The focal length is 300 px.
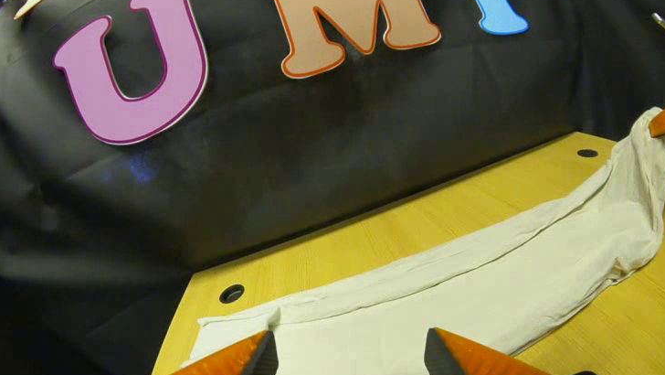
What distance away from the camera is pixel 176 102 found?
1.273 feet

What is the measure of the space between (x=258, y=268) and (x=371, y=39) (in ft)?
1.678

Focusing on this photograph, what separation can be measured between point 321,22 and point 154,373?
68.1 centimetres

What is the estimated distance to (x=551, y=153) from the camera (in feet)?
1.791

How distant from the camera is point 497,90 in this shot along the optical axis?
52.7 centimetres

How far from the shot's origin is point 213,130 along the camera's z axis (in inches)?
16.96

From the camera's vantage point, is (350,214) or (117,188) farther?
(350,214)

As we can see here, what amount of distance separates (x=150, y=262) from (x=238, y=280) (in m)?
0.200

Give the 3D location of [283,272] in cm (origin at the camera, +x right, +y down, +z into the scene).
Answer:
(-8.5, 16.2, 47.5)

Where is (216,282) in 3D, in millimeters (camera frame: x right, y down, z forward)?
(-230, 205, 514)

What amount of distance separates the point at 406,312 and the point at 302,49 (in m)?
0.448

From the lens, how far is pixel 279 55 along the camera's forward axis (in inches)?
16.30

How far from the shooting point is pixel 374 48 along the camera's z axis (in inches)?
18.12

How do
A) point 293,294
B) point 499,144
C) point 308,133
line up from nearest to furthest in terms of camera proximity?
1. point 293,294
2. point 308,133
3. point 499,144

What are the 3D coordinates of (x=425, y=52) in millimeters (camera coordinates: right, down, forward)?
(171, -297, 486)

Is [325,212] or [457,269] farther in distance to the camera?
[325,212]

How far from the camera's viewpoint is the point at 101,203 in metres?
0.406

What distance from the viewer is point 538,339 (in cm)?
17.6

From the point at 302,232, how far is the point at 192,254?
0.763 ft

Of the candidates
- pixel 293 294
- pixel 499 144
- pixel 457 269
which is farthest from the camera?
pixel 499 144

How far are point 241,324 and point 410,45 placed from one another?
60.3 cm

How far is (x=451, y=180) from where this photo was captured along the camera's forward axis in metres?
0.595
